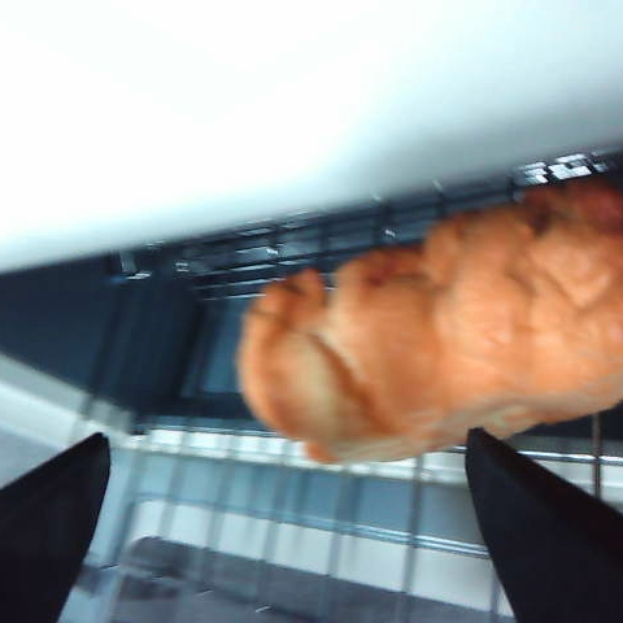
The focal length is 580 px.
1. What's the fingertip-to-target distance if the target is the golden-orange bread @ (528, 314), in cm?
5.8 centimetres
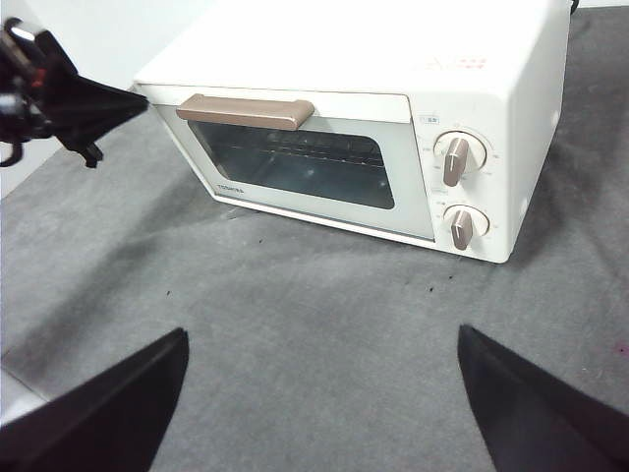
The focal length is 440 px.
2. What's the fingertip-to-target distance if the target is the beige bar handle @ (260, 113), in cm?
26.8 centimetres
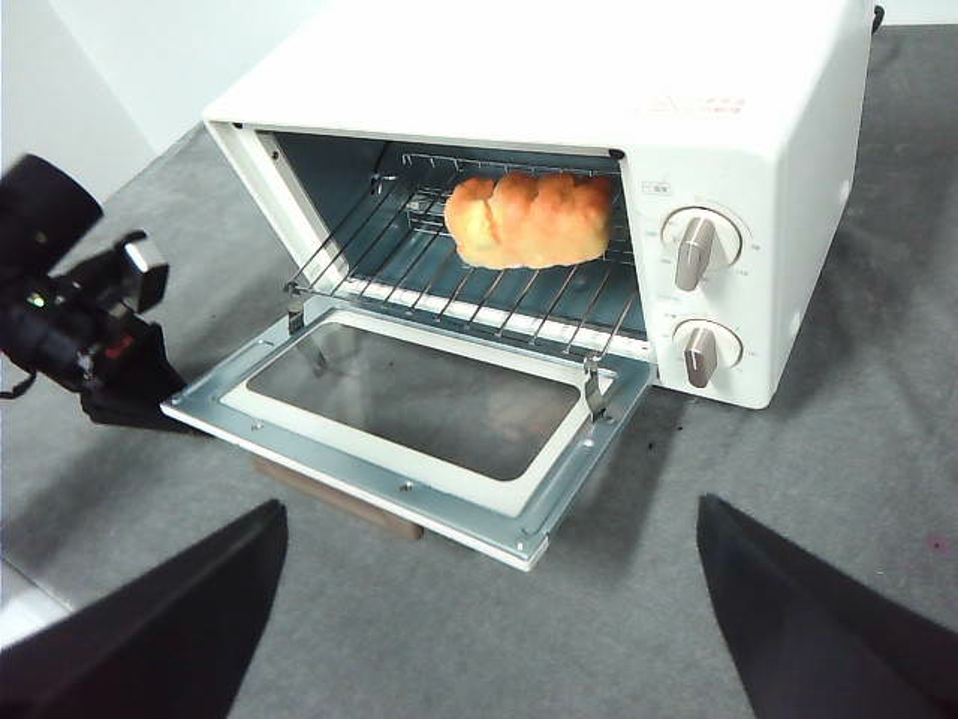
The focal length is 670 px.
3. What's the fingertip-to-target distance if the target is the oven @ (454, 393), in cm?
37.8 centimetres
